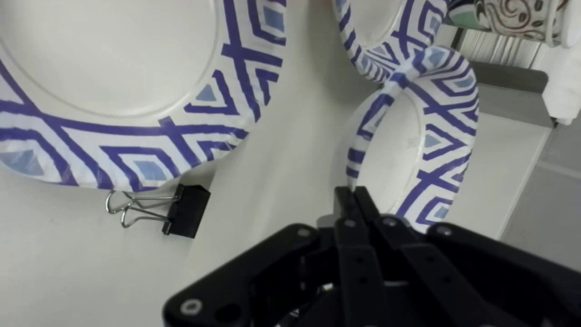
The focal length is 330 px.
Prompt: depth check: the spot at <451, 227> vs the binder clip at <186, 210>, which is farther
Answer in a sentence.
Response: In this photo, of the spot at <451, 227> and the binder clip at <186, 210>, the more distant one is the binder clip at <186, 210>.

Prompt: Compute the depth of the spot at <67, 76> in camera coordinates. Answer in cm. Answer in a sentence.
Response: The estimated depth of the spot at <67, 76> from the camera is 15 centimetres.

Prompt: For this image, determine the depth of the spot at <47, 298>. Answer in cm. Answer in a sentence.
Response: From the lens, the spot at <47, 298> is about 18 centimetres away.

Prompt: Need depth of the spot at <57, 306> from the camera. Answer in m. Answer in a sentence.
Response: The camera is separated from the spot at <57, 306> by 0.19 metres.

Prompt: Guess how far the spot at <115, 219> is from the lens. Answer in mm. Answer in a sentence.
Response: The camera sees the spot at <115, 219> at a depth of 191 millimetres.

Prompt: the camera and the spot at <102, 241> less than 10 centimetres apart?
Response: No

